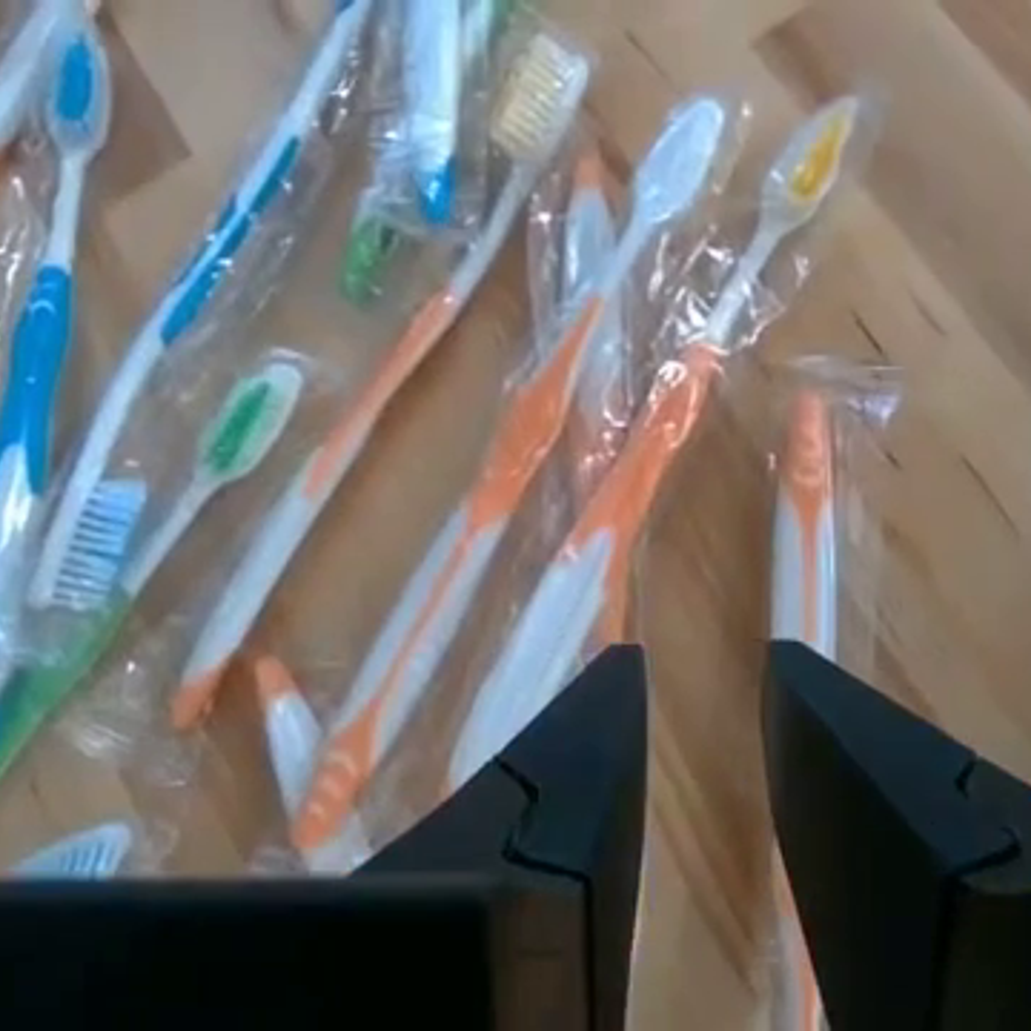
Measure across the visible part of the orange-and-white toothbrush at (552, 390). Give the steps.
Real span ≈ 19.6 cm
Endpoints: (307, 851), (709, 98)
Span in pixels = √((709 − 307)² + (851 − 98)²) = 854 px
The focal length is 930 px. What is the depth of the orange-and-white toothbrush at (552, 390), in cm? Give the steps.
Depth = focal length × real span ÷ span in pixels = 930 × 19.6 ÷ 854 = 21.3 cm
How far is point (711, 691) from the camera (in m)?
0.199
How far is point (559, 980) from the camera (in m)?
0.049
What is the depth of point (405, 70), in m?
0.220
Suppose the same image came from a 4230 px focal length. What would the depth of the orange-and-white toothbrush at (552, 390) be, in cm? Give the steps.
Depth = focal length × real span ÷ span in pixels = 4230 × 19.6 ÷ 854 = 97.1 cm
